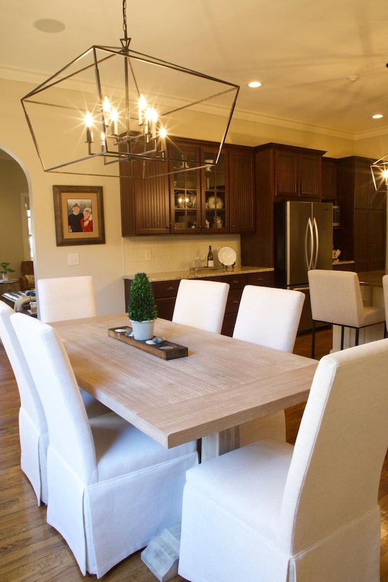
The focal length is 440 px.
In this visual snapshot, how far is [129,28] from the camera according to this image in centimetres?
318

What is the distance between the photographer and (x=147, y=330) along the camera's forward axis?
2.26 m

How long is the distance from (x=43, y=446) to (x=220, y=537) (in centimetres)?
103

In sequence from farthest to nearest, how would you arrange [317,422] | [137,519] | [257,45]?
[257,45], [137,519], [317,422]

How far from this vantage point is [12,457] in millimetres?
2590

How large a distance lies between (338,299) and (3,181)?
7.61 metres

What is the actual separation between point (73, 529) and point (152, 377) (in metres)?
0.65

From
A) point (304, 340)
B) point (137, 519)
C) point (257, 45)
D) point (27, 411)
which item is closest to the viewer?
point (137, 519)

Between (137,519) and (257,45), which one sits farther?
(257,45)

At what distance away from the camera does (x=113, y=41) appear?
346 centimetres

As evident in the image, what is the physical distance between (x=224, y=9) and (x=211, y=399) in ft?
8.81

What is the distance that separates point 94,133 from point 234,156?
6.00 feet

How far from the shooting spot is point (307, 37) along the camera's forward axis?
341 centimetres

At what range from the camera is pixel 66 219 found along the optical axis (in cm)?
424

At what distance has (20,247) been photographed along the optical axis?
9.13 meters

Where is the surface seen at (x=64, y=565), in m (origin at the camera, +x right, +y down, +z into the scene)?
(-0.51, 1.09, 1.73)

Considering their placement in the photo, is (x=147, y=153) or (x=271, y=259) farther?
(x=271, y=259)

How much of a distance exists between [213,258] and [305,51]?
8.38 ft

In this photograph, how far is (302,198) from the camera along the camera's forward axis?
5.71 metres

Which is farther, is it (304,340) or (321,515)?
(304,340)

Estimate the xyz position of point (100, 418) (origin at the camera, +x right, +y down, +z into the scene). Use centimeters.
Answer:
(-43, 58, 199)

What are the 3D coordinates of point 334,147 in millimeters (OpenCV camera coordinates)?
(2180, -2217, 6792)

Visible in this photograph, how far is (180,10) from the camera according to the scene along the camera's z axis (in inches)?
115
